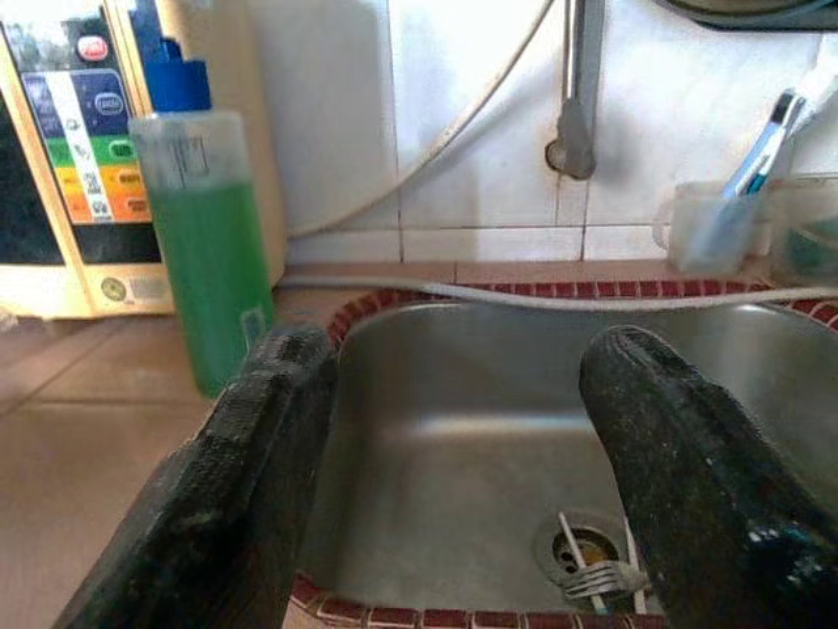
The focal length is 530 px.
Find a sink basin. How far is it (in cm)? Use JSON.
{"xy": [464, 442], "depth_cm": 52.2}
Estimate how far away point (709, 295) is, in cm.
47.8
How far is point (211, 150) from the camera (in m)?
0.286
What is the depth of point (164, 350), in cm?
39.7
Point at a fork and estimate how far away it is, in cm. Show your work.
Position in the image: (606, 577)
Edges: (603, 561), (607, 592)
Size in the image = sqrt((607 - 603)**2 + (592 - 561)**2) = 31 px
Physical size ~ 2.3 cm
Distance = focal length * physical size / size in the image = 530 * 2.3 / 31 = 39.3 cm
